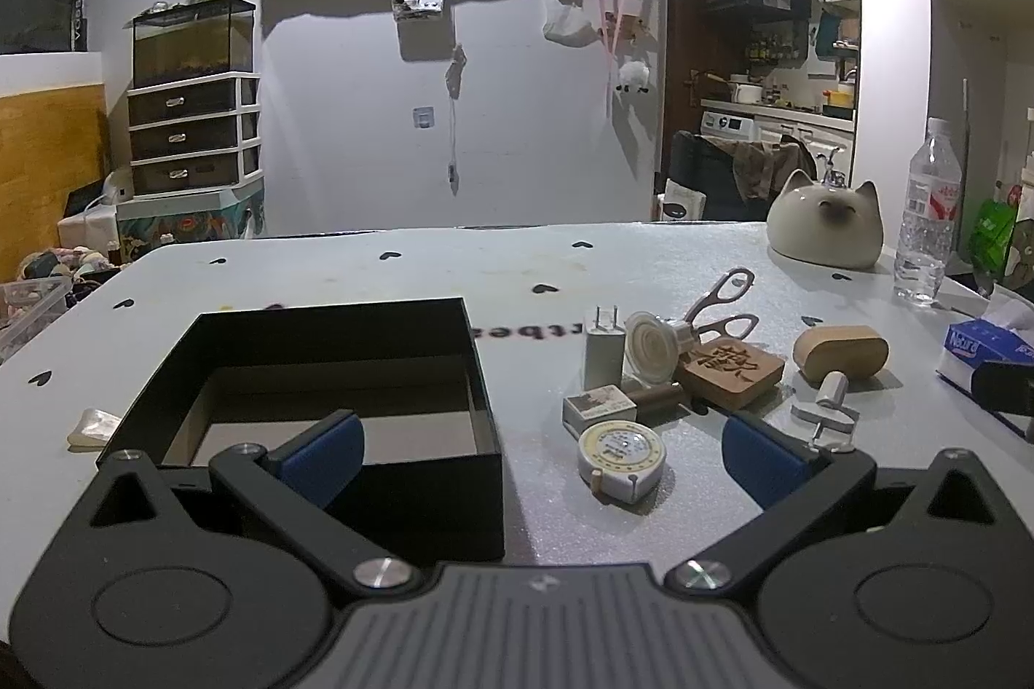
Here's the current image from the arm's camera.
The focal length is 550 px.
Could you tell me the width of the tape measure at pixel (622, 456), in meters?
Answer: 0.051 m
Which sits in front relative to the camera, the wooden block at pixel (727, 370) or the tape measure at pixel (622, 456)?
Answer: the tape measure
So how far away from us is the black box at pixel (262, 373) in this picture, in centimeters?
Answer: 36.1 cm
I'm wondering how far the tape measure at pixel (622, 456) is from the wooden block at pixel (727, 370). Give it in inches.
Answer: 5.1 in
